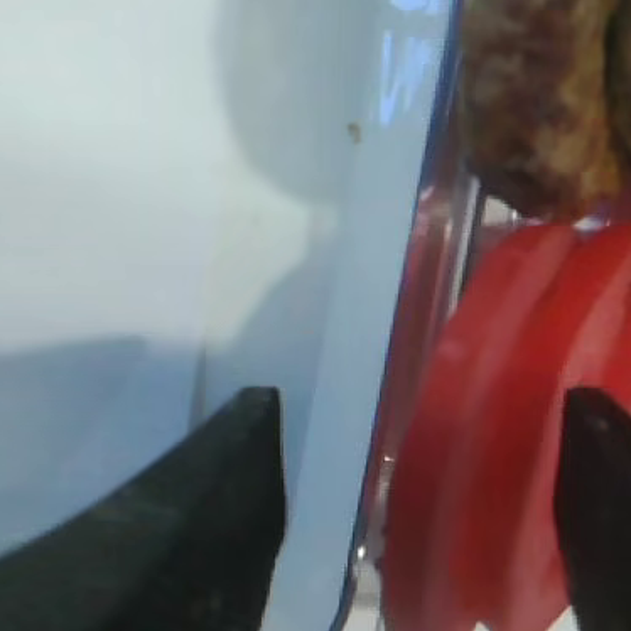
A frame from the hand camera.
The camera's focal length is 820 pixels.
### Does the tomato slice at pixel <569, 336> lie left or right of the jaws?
right

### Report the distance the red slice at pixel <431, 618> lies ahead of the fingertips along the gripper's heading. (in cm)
0.6cm

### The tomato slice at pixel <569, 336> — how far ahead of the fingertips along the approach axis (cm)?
1.9cm

